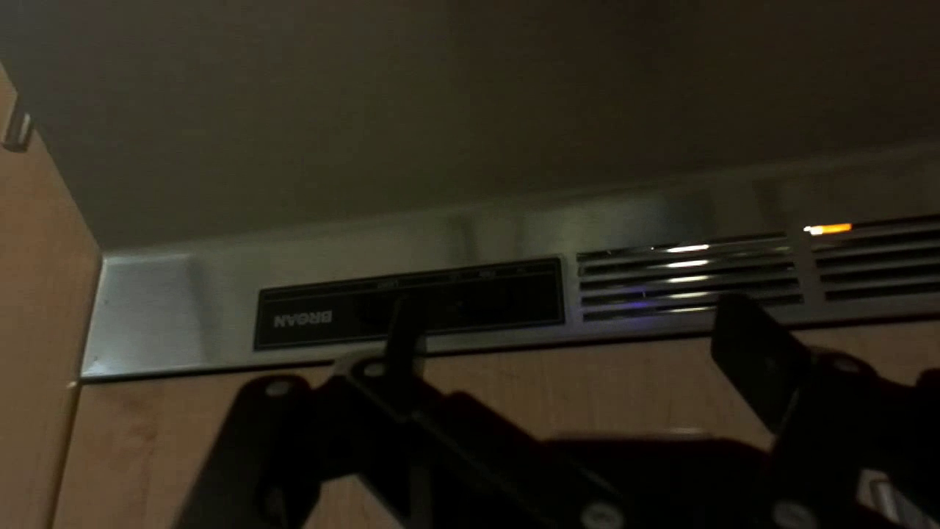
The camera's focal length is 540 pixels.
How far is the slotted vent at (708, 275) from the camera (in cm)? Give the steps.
Real span ~ 8.0 cm
Edges: (580, 287), (794, 268)
Span in the image = sqrt((794 - 580)**2 + (287 - 268)**2) = 215 px
Depth = focal length * real span / span in the image = 540 * 8.0 / 215 = 20.1 cm
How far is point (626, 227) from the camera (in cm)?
22.5
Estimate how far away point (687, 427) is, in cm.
19.7
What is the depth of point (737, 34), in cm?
18.1
